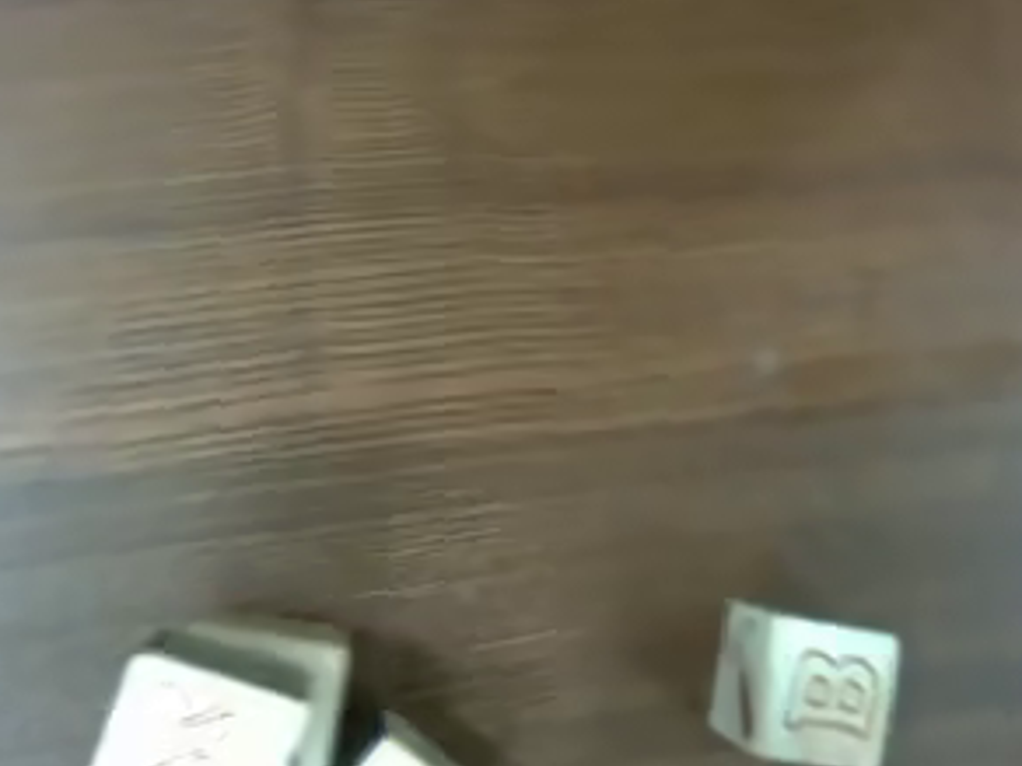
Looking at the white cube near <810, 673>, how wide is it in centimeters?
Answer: 3.9 centimeters
